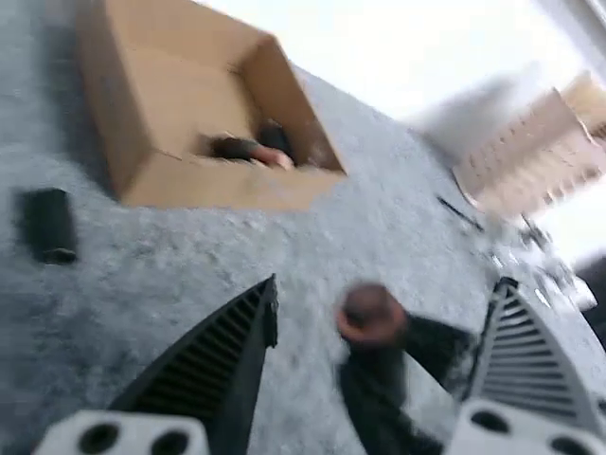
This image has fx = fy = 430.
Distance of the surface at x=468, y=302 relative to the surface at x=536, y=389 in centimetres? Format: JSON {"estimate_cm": 36.1}
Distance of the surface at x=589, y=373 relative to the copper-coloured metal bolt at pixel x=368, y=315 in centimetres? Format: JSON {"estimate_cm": 51.7}
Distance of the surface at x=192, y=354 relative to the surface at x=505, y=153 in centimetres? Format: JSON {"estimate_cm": 54.6}
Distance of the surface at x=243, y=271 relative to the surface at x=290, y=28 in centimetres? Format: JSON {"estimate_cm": 30.4}
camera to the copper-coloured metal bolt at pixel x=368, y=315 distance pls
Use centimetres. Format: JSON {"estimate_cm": 12.5}
